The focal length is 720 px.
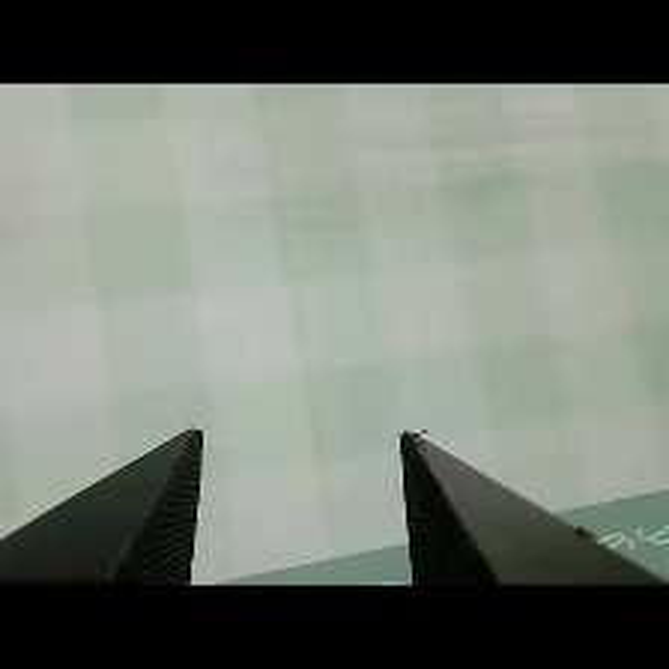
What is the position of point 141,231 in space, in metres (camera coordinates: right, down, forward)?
(-0.070, -0.048, 0.297)

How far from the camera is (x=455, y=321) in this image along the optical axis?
1.043 ft

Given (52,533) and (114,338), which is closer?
(52,533)

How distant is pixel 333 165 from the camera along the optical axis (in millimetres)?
316

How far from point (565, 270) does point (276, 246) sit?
0.135 m

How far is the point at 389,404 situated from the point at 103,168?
0.156m

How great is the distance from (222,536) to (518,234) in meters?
0.187

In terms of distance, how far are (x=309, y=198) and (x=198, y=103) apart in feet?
0.204

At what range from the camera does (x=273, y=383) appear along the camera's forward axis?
0.299 meters

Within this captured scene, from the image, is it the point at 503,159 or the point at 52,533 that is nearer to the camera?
the point at 52,533

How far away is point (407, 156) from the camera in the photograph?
12.71 inches

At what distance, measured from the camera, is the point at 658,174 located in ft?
1.135

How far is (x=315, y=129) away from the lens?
31.6 centimetres

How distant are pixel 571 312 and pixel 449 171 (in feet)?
0.280

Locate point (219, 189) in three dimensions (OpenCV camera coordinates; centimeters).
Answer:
(-3.9, -6.7, 30.5)

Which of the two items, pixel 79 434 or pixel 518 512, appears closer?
pixel 518 512

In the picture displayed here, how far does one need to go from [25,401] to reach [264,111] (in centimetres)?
15.7

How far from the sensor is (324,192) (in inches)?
12.34

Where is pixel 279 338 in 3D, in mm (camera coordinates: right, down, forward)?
(-14, -3, 302)

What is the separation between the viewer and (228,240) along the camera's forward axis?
0.995ft

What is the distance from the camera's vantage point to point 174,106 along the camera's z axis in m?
0.306
